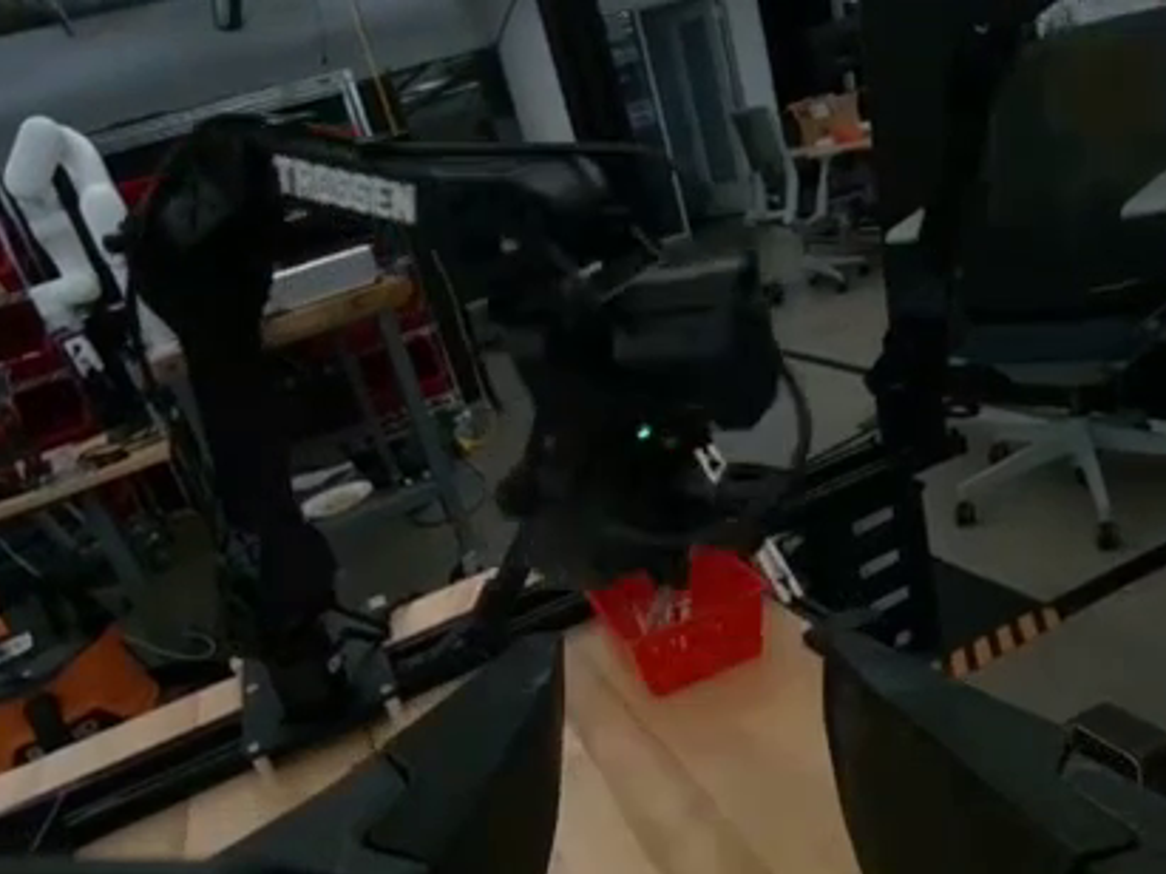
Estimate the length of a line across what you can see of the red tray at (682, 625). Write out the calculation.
Real size ≈ 11.0 cm
Edges: (620, 646), (762, 589)
Size in pixels = √((762 − 620)² + (646 − 589)²) = 153 px
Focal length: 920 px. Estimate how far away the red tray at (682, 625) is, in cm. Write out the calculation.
Distance = focal length × real size ÷ size in pixels = 920 × 11.0 ÷ 153 = 66.1 cm
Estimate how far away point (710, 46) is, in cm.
503.4
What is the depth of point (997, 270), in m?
2.291
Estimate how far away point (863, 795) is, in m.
0.093
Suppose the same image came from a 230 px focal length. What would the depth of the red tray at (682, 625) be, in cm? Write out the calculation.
Distance = focal length × real size ÷ size in pixels = 230 × 11.0 ÷ 153 = 16.5 cm
